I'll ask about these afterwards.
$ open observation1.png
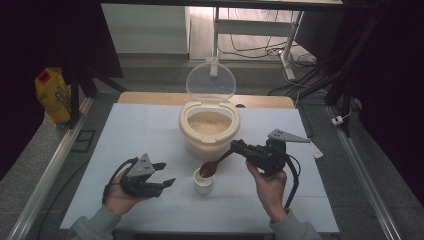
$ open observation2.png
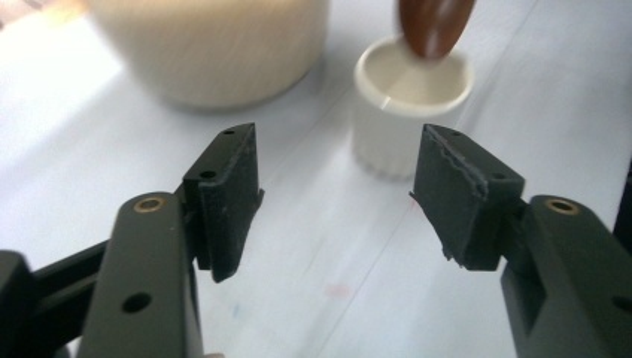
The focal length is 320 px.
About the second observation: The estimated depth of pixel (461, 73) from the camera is 18.0cm.
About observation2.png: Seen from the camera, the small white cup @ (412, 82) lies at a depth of 21.3cm.
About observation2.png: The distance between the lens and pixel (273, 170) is 23.1cm.
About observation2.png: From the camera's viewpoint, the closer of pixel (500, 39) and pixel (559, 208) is pixel (559, 208).
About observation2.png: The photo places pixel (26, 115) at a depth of 27.2cm.
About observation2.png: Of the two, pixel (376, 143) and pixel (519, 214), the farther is pixel (376, 143).
